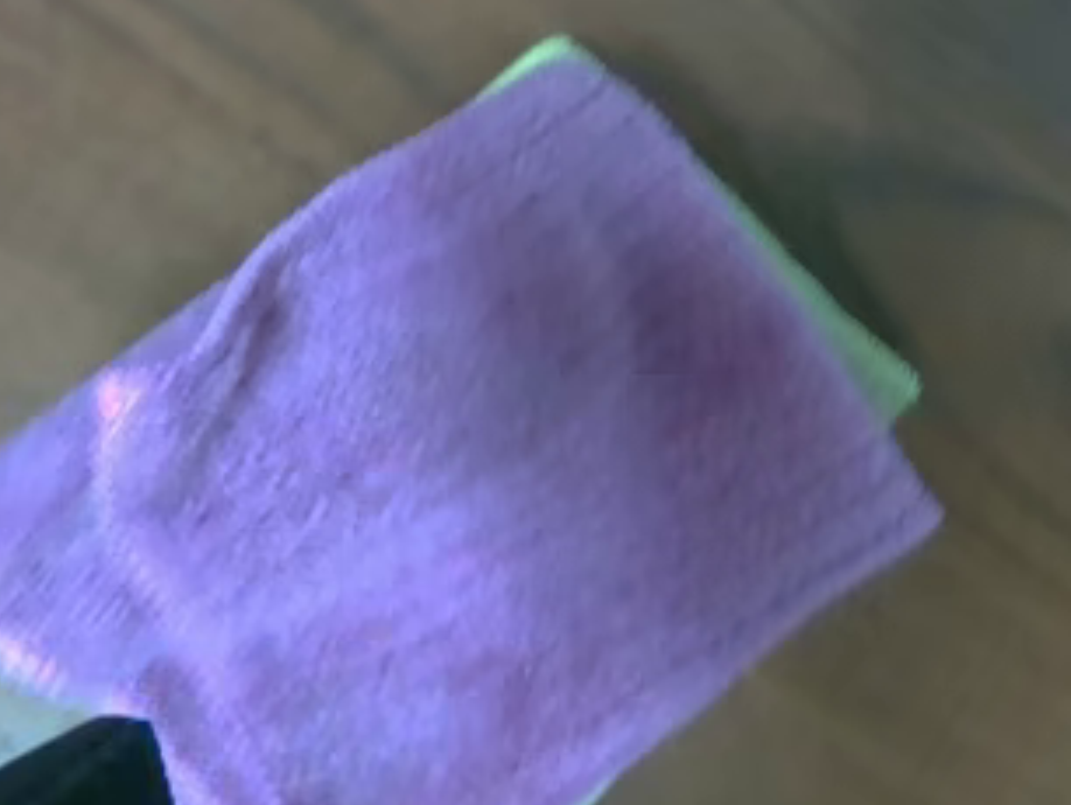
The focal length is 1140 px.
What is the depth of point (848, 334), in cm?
28.3
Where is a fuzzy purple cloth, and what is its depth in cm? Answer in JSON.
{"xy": [404, 537], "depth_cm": 18.8}
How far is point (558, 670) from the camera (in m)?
0.201
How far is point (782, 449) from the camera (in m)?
0.219
